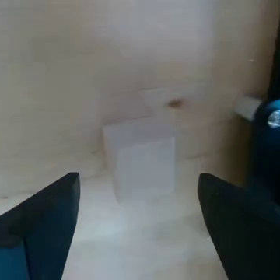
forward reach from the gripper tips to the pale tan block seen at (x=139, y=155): 14 millimetres
